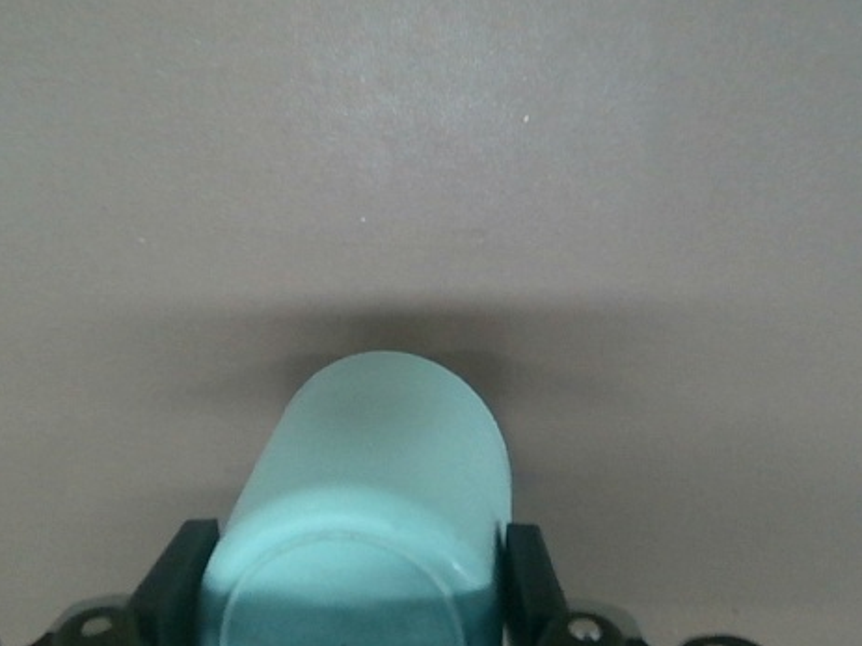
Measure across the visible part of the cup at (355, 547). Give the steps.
Actual span ≈ 5.0 cm
Edge pixels: (222, 539), (496, 557)
Span in the image = √((496 − 222)² + (557 − 539)²) = 275 px
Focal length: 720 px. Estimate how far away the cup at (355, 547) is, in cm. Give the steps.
Distance = focal length × actual span ÷ span in the image = 720 × 5.0 ÷ 275 = 13.1 cm
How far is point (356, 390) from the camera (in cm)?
18.5
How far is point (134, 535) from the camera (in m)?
0.234
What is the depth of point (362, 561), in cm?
12.5
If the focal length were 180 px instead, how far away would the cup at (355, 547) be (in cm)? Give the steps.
Distance = focal length × actual span ÷ span in the image = 180 × 5.0 ÷ 275 = 3.3 cm
